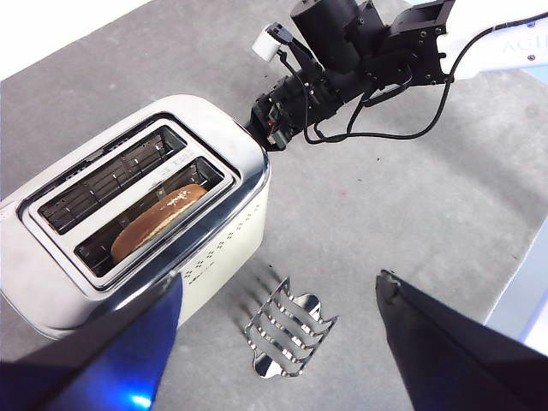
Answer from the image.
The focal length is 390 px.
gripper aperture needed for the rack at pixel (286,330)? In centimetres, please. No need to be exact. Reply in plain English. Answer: The rack at pixel (286,330) has a width of 9 cm.
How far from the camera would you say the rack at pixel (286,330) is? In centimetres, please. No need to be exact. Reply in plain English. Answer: The rack at pixel (286,330) has a depth from the camera of 48 cm.
